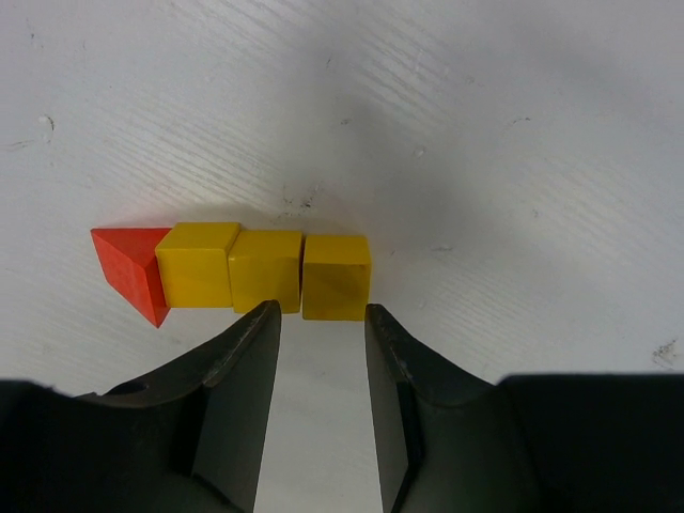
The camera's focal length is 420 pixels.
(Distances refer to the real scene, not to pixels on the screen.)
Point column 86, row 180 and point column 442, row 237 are 14.1 cm apart.
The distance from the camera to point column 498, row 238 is 17.3 cm.
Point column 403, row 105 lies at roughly 14.8 cm from the camera.
